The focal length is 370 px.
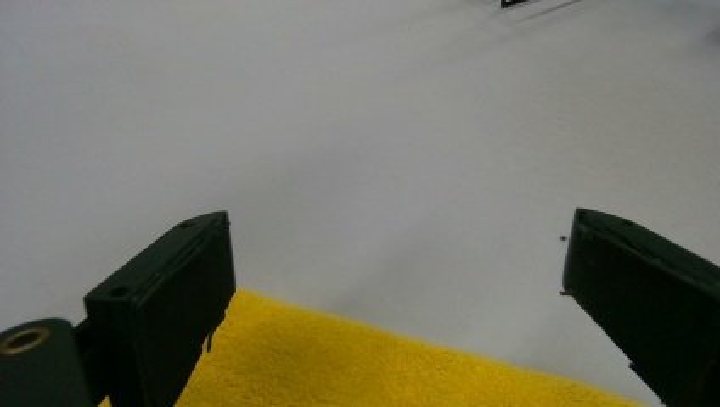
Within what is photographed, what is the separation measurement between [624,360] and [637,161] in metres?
0.135

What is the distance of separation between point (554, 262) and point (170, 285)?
16.8 centimetres

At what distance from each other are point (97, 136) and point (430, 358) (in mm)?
202

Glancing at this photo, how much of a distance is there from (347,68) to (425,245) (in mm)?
148

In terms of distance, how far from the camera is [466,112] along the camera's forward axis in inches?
9.48

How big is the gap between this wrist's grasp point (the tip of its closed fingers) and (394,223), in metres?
0.068

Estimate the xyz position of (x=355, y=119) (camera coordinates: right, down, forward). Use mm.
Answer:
(-3, -52, 226)

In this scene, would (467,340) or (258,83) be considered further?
(258,83)

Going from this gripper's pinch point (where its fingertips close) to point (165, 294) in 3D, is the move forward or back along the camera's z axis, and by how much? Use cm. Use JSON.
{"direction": "back", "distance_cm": 4.9}

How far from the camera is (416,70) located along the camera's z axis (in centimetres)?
26.6

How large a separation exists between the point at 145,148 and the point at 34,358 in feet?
0.552

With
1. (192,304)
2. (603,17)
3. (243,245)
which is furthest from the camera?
(603,17)

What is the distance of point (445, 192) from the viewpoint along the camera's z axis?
196mm

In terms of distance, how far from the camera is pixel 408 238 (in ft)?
0.578

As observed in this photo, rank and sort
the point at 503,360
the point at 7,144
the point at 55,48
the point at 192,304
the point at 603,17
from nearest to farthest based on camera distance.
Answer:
the point at 192,304
the point at 503,360
the point at 7,144
the point at 55,48
the point at 603,17

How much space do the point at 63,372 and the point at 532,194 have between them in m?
0.205

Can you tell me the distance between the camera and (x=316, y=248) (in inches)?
6.62

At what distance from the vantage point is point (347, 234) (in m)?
0.174

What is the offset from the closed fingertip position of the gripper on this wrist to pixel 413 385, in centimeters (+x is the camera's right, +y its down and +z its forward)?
(1.0, 6.0, 2.1)

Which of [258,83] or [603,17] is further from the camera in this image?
[603,17]

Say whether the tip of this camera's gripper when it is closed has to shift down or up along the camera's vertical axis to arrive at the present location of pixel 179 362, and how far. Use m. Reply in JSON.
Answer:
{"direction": "down", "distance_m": 0.022}

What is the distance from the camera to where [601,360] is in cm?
14.8

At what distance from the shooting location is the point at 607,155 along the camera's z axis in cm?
22.8

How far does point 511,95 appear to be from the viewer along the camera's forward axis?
0.259 m

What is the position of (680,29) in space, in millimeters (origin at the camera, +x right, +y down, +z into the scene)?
(308, -168, 354)

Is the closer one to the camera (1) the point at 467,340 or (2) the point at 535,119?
(1) the point at 467,340

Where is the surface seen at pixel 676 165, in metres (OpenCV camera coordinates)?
(0.198, -0.024, 0.229)
